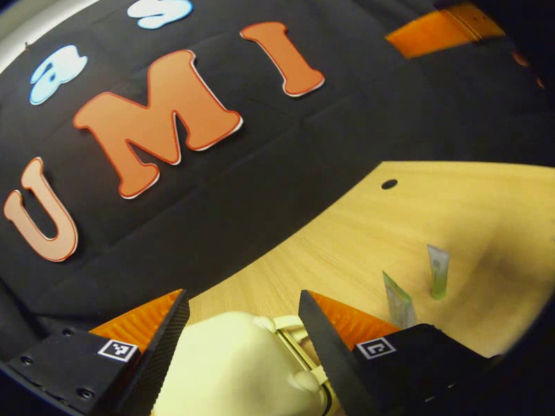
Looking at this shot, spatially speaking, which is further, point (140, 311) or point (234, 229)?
point (234, 229)

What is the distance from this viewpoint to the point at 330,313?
109mm

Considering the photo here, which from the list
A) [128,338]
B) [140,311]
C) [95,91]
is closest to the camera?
[128,338]

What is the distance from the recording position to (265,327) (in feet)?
0.893

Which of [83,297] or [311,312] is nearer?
[311,312]

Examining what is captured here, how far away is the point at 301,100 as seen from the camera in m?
0.525

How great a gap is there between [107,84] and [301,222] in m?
0.687

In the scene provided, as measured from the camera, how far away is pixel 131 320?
3.19 inches

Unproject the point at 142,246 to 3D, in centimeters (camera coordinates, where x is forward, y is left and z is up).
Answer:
(48.7, 34.5, -11.9)

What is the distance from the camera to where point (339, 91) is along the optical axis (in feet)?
1.841

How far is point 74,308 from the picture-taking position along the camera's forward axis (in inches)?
16.96

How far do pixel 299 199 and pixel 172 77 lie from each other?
497 millimetres

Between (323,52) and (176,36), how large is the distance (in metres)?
0.427

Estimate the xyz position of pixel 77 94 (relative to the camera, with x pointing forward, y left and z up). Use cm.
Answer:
(30.1, 48.2, 31.8)

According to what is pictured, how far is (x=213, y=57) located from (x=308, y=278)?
64.2 centimetres

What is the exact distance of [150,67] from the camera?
358mm

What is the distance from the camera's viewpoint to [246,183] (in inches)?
21.60

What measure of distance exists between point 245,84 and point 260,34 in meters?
0.191

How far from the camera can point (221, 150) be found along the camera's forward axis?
19.49 inches

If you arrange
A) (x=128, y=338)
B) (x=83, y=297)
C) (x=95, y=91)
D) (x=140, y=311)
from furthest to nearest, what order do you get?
1. (x=83, y=297)
2. (x=95, y=91)
3. (x=140, y=311)
4. (x=128, y=338)

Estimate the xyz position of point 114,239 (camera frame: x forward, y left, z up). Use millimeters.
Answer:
(451, 412, -102)

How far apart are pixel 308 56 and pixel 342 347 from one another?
0.698m

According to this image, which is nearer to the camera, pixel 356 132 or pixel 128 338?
pixel 128 338
